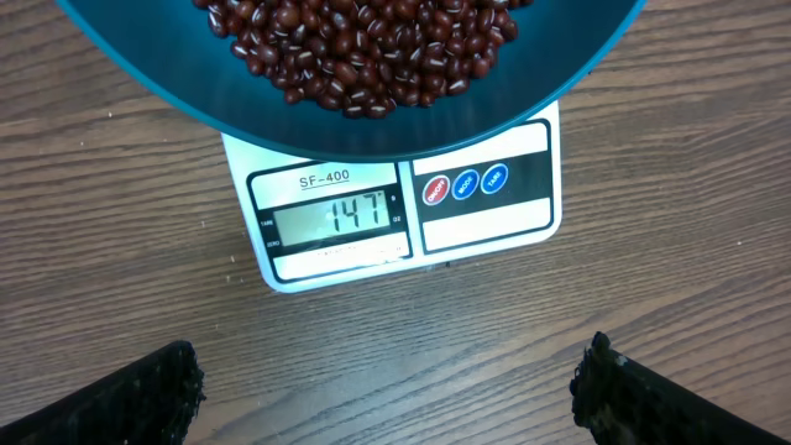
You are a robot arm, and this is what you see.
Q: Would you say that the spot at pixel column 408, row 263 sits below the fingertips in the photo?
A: No.
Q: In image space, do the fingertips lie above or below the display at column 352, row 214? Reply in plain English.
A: In the photo, the fingertips are below the display at column 352, row 214.
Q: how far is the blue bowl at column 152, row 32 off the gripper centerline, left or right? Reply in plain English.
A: 6.8 centimeters left, approximately.
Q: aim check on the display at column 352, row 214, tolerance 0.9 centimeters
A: no
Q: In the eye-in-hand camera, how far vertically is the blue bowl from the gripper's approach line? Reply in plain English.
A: Around 7.1 centimeters up, I think.
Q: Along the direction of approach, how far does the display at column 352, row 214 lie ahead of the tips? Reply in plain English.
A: I'd say 10.1 centimeters.
